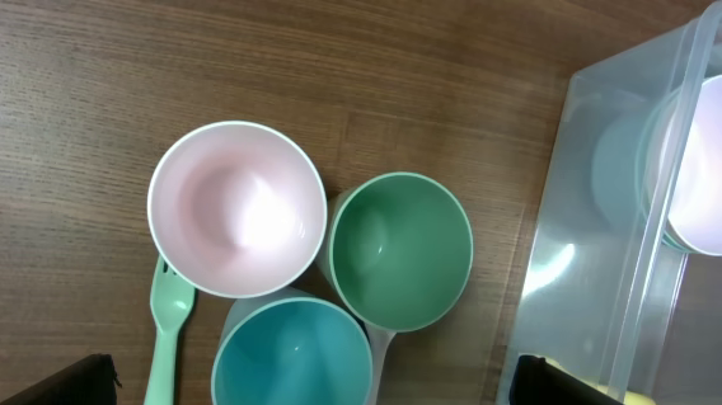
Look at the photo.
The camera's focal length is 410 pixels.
What's the remaining forward stroke to the teal fork? Use centimetres.
13.5 centimetres.

Which way is the pink cup at pixel x=237, y=198, left or right of the gripper jaws?
Left.

Is the teal fork sitting left or right of the fingertips?
Left.

depth of the pink cup at pixel x=237, y=198
Use centimetres.
25.5 centimetres.

